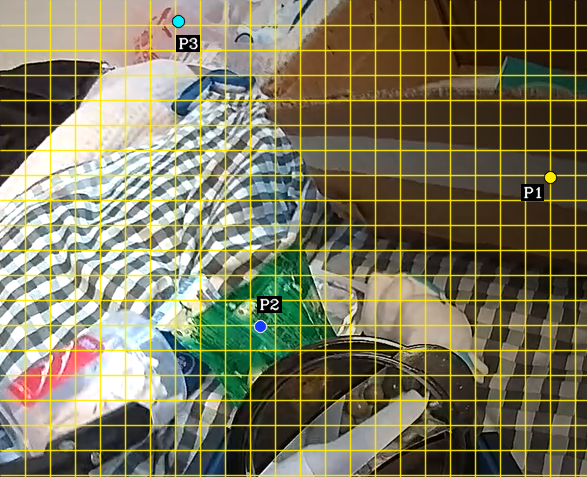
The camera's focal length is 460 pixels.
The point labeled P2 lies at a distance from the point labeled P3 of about 668 mm.
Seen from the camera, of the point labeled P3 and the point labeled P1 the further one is the point labeled P3.
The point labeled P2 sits 235 mm from the camera.
